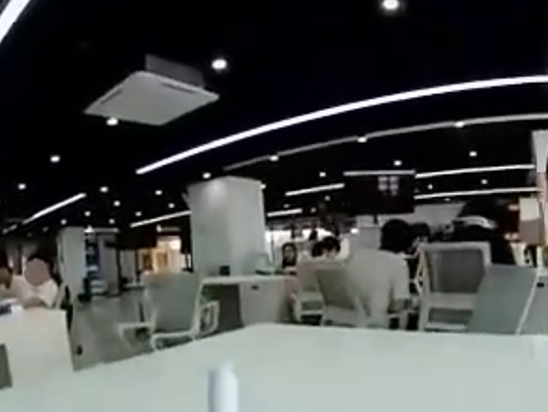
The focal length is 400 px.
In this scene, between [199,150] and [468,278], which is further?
[199,150]

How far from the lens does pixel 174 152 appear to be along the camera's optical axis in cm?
520.4

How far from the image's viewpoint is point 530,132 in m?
5.07

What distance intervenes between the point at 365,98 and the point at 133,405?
4161mm

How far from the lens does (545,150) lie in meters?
4.50

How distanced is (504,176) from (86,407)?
21.859ft

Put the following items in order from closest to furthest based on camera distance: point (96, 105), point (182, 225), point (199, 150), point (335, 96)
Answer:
point (96, 105), point (335, 96), point (199, 150), point (182, 225)

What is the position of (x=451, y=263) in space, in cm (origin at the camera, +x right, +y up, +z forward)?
(101.7, -27.5, 207.6)

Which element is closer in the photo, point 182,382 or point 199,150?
point 182,382

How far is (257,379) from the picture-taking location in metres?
0.60

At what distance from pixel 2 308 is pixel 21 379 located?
1.507 ft

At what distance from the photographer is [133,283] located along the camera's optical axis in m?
5.01

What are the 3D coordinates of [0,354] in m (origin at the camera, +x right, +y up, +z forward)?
(-1.384, -0.693, 1.543)

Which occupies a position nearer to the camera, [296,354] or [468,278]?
[296,354]

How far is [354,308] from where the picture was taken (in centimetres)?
234.9

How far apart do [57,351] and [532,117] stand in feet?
19.52

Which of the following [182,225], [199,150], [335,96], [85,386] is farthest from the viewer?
[182,225]

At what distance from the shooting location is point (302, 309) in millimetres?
3286

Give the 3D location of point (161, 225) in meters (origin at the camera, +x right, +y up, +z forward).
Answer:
(-1.587, -0.254, 5.461)

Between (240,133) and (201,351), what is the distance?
4.30 meters

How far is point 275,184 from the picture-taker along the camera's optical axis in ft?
21.47

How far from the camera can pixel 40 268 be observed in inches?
96.07

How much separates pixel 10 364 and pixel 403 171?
297.2cm
